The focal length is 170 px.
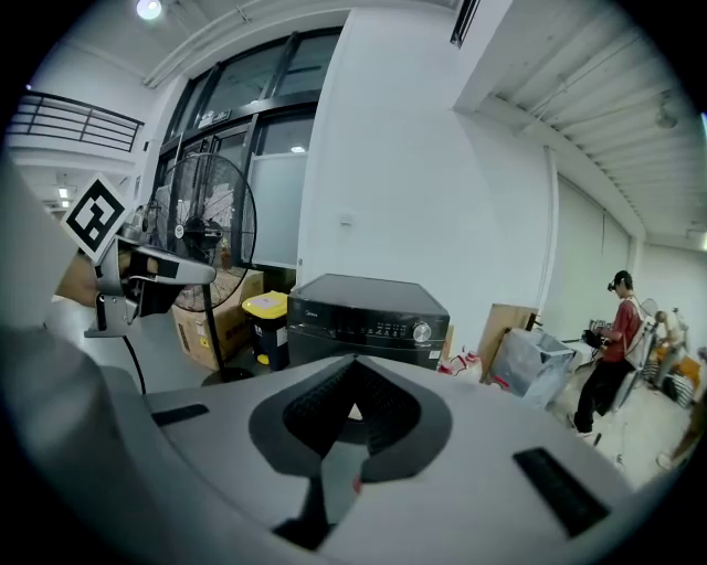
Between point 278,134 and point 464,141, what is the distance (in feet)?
6.432

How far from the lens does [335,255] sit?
50.39 inches

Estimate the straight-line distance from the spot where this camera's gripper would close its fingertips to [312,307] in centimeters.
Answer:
48.5

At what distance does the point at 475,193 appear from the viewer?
3.478 ft

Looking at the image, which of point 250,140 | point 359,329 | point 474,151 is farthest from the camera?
point 250,140

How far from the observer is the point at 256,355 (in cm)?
123.6

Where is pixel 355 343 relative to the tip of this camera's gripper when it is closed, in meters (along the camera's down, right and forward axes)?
(0.183, 0.001, 0.450)

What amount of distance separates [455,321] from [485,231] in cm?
77.6

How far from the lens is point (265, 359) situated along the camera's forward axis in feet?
3.925

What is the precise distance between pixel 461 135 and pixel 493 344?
185.9 cm

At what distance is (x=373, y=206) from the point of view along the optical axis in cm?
118.1

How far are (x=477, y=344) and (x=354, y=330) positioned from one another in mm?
1406

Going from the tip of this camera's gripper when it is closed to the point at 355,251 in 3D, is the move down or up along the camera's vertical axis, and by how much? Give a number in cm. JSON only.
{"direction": "up", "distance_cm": 24.4}

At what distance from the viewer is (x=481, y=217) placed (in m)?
1.088

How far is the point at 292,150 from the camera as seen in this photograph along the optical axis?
60.24 inches

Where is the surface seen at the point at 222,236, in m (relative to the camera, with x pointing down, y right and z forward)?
(-0.207, -0.705, 0.725)

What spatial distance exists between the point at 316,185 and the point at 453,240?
113.7 centimetres

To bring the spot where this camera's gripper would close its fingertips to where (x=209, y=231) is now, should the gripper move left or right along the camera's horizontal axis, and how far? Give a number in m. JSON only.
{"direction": "left", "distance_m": 0.718}

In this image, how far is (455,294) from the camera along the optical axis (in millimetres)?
1217

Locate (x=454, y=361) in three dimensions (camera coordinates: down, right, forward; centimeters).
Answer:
(45.7, 52.1, 76.0)

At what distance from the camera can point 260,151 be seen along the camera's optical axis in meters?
1.567

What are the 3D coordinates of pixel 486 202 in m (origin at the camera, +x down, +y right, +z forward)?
(-0.582, 1.024, 1.059)

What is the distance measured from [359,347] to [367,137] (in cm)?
143.6

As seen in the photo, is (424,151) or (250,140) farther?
(250,140)

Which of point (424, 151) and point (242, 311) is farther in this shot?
point (242, 311)

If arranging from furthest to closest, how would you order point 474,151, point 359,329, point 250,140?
1. point 250,140
2. point 474,151
3. point 359,329

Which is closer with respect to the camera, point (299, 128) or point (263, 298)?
point (263, 298)
